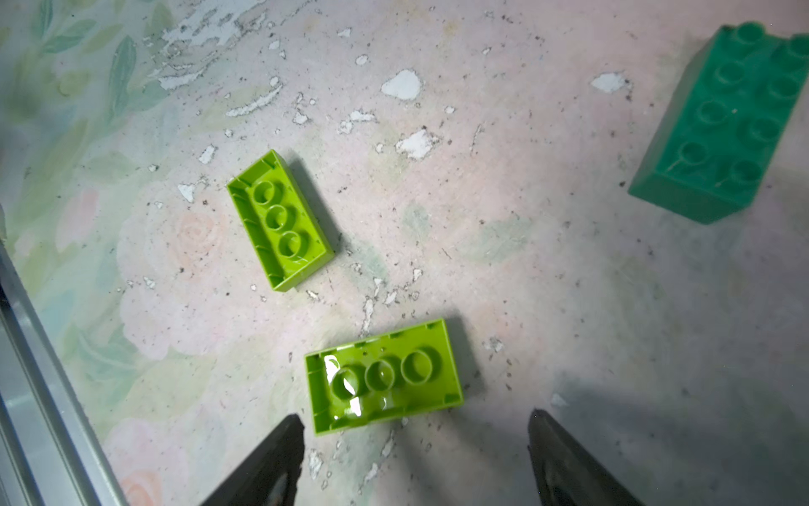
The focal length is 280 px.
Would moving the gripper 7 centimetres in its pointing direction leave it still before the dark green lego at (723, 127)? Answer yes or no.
No
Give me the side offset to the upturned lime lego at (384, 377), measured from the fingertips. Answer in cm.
1.1 left
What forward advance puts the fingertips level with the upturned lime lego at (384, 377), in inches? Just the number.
1.1
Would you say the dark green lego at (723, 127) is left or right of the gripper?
right
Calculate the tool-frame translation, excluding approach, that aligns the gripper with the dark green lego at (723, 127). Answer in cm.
11.4 right / 8.3 up
